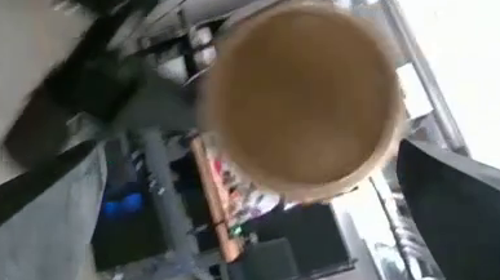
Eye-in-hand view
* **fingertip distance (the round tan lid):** 2.7 cm.
